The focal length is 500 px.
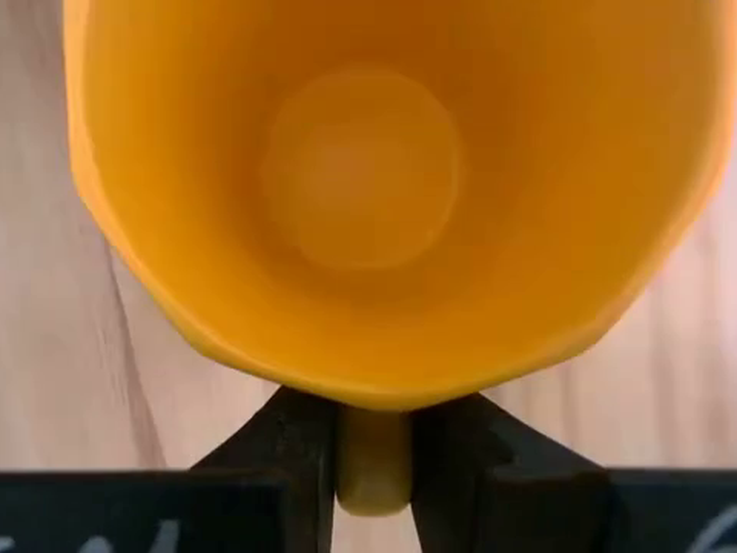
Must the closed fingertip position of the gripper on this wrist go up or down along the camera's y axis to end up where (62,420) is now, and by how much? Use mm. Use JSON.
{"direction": "down", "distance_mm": 38}

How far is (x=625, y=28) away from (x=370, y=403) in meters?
0.07

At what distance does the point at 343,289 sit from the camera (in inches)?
4.68

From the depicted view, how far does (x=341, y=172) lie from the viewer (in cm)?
12.6

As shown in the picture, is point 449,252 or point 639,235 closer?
point 639,235

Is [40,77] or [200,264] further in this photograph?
[40,77]

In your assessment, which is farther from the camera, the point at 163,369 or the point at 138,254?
the point at 163,369

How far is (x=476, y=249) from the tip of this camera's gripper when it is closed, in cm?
3.4

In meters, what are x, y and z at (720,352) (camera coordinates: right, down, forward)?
(0.143, 0.031, 0.217)

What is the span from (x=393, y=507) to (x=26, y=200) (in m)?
0.17

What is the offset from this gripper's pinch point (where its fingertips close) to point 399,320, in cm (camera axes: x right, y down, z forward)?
(0.6, -1.1, -1.2)

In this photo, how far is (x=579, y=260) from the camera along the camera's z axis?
84 millimetres

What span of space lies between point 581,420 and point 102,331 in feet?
0.64

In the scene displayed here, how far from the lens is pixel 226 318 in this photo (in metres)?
0.07

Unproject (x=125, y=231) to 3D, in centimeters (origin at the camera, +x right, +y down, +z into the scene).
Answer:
(-3.4, -0.6, 6.6)

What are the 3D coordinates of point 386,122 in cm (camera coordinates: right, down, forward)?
(0.4, -3.9, 12.6)

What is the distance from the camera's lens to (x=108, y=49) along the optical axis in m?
0.07

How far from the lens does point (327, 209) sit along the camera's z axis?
12.7cm

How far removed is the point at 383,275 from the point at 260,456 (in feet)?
0.23

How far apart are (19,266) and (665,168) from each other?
0.20 m

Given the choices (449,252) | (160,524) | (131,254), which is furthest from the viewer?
(449,252)

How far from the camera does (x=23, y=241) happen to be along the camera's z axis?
0.18 meters

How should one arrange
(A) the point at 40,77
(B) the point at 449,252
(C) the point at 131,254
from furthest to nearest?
(A) the point at 40,77 → (B) the point at 449,252 → (C) the point at 131,254

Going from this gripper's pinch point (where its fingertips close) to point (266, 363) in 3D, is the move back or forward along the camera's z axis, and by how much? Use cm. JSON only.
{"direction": "back", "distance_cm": 4.2}

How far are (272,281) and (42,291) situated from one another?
0.13 metres

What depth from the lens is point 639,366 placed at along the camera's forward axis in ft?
0.70

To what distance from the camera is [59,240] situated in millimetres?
178
